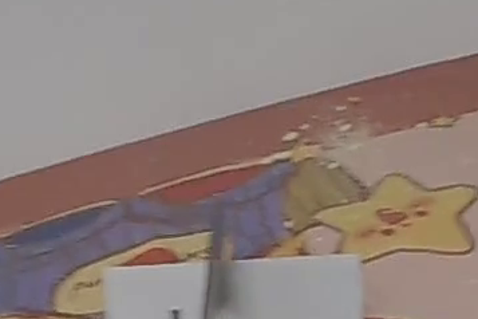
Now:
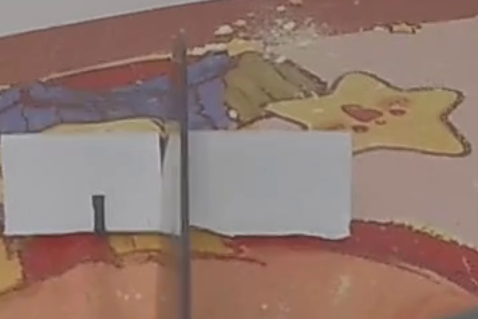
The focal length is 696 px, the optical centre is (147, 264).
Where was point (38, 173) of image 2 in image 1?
[129, 293]
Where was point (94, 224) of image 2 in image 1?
out of view
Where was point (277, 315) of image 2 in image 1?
out of view
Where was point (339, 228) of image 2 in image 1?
out of view
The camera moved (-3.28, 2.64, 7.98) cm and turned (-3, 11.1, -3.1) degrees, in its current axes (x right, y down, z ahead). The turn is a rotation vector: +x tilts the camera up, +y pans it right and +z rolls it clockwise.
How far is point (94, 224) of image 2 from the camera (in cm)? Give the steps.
In image 1: out of view, so can't triangulate
Estimated depth: about 22.9 cm
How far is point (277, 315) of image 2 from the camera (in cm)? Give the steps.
In image 1: out of view, so can't triangulate
Estimated depth: about 19.4 cm
